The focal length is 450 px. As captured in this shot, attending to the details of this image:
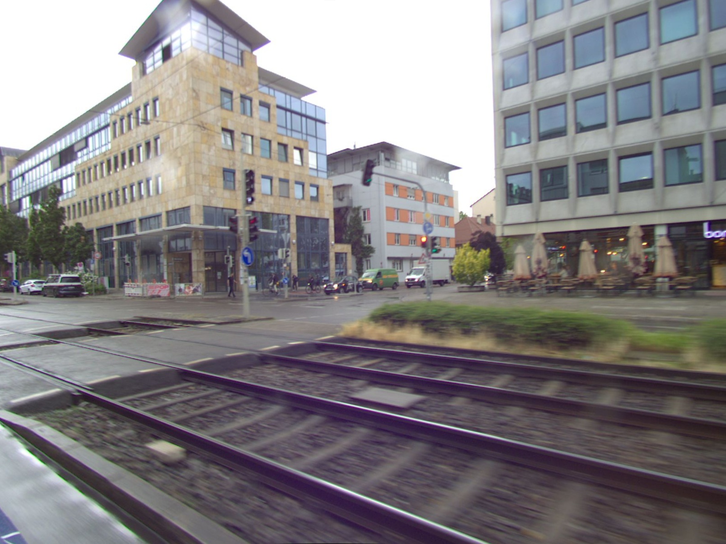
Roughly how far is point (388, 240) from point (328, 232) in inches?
460

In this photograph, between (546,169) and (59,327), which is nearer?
(59,327)

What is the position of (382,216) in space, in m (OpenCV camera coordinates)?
(2.36, -6.69, 56.35)

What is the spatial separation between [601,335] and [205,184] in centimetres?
3364

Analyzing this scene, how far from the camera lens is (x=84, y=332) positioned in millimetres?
12805

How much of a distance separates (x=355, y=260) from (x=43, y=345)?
4952 centimetres

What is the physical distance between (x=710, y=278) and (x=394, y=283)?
87.7 ft

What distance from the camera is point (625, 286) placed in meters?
22.2

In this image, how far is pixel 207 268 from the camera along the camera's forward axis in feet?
135

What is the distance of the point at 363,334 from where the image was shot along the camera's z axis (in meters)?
9.63

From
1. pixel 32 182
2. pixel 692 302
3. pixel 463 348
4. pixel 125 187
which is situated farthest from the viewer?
pixel 32 182

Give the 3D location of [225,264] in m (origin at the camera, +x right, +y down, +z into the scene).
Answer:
(-10.70, -0.61, 34.50)

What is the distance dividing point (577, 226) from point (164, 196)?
31.4 metres

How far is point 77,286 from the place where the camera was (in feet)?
123

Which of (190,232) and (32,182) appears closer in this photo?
(190,232)

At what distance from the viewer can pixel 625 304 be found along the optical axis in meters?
17.0

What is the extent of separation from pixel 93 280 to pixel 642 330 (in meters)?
43.7

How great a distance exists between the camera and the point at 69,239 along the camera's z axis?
40819 mm

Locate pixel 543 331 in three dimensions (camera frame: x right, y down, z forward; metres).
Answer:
(3.08, 0.99, 7.98)

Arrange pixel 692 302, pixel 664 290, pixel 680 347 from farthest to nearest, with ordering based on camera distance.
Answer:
1. pixel 664 290
2. pixel 692 302
3. pixel 680 347

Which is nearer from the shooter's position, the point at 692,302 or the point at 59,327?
the point at 59,327

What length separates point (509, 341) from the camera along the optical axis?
841 cm

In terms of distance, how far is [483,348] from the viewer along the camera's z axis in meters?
8.20
